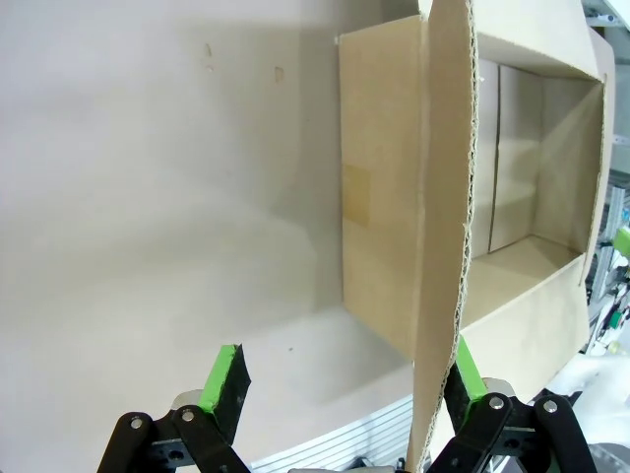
Tell me the distance from the camera to the surface at <342, 17>. No need to be exact. Write numbers in words.
twenty-six centimetres
Distance, the surface at <479, 455> to the surface at <367, 206>? No need to be exact. Write numbers in words.
twenty-two centimetres
Need to know the nearer one: the surface at <479, 455> or the surface at <92, 57>.
the surface at <479, 455>
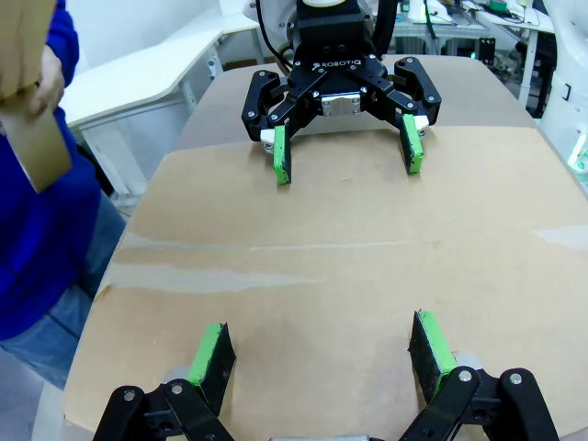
Tell me the distance from the camera to the surface at <400, 410>. No need to be exact. Write numbers in words.
twelve centimetres
Distance, the surface at <475, 396> to the surface at <407, 343>? No need to be exact. Write numbers in words.
six centimetres
Need to know the nearer one: the surface at <404, 25> or the surface at <570, 243>.
the surface at <570, 243>
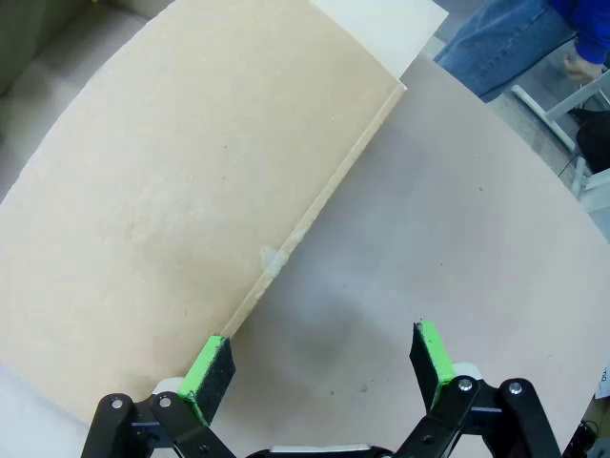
Tell me the distance from the camera to the surface at <444, 310>. No need to be exact. Write numbers in words.
twenty-seven centimetres
Distance, the surface at <444, 310> to the surface at <125, 249>? No need to be exact. Write numbers in words.
twenty-four centimetres
Need to know the nearer one: the surface at <125, 249> or the surface at <376, 68>.
the surface at <125, 249>
